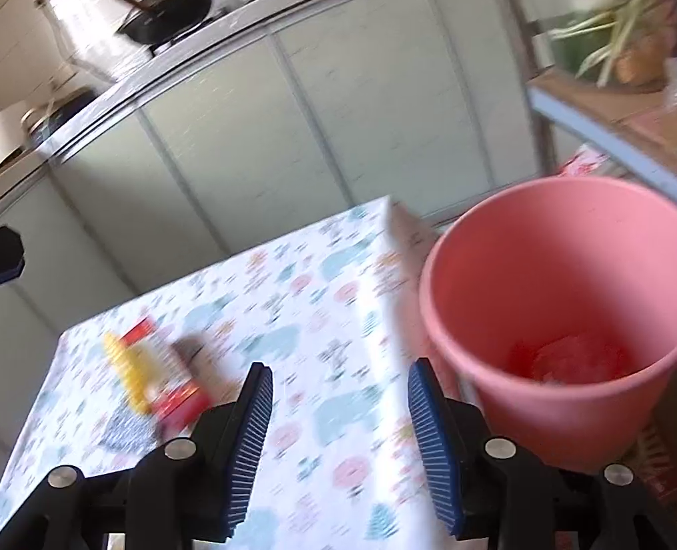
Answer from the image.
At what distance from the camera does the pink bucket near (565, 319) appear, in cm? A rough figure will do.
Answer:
about 41 cm
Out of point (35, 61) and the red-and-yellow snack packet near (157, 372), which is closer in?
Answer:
the red-and-yellow snack packet near (157, 372)
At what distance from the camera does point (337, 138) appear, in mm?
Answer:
about 1016 mm
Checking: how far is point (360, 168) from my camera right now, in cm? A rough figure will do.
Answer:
about 107 cm
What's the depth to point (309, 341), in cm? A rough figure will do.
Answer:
about 33 cm
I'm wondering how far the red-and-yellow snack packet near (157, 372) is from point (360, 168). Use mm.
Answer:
about 853 mm
